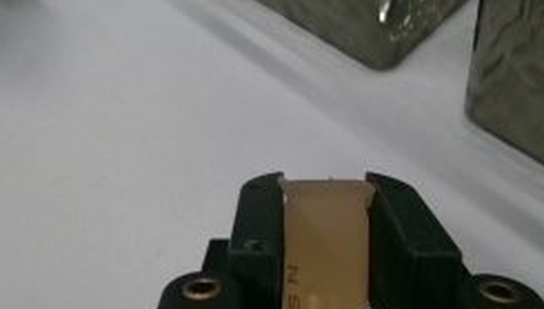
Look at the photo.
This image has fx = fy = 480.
Q1. Need depth of the pale tan handle at (320, 287) from the camera. Measure in centimetres. Reply in plain English.
A1. 9 cm.

Q2. Compare the depth of the point at (56, 1) and the point at (16, 207); which is closer to the camera? Reply in plain English.
A2. The point at (16, 207) is closer.

Q3. please estimate depth for the point at (169, 103)
Measure in centimetres. Reply in plain English.
A3. Somewhere near 25 cm.

Q4. Tell me if the point at (36, 125) is beyond 50 cm from the camera.
A4. No

Q5. Could you check which is nearer to the camera, the point at (232, 216) or the point at (485, 38)? Reply in plain English.
A5. Should be the point at (485, 38).

Q6. what depth is the point at (29, 227) at
Measure in centimetres. Reply in plain English.
A6. 22 cm.

Q7. If I drew a straight line from the point at (29, 227) to the pale tan handle at (320, 287), how long would it be in centimetres? Reply in plain English.
A7. I get 18 cm.

